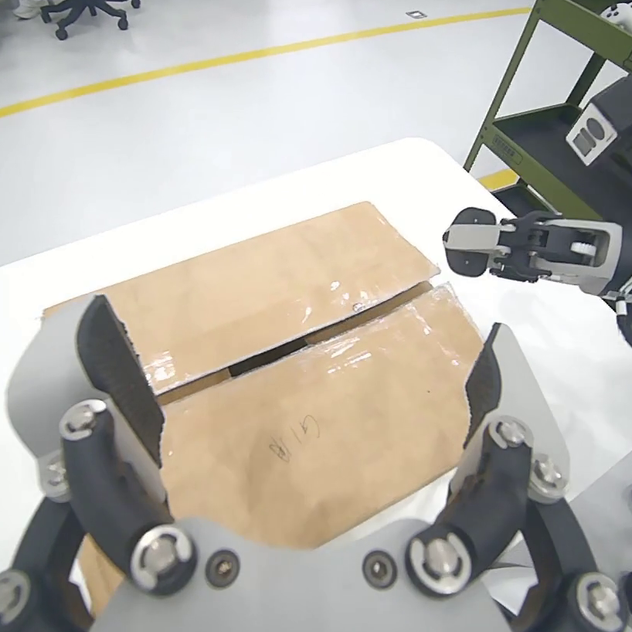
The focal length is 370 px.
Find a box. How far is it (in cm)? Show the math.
Position in the image: (306, 363)
Opposite edges: (265, 234), (359, 523)
Apparent size = √((359 − 265)² + (523 − 234)²) = 304 px
Actual size ≈ 24.5 cm
Depth = focal length × actual size ÷ apparent size = 370 × 24.5 ÷ 304 = 29.8 cm
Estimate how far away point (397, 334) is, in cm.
29.2
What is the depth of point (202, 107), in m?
1.851
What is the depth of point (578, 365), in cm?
46.1
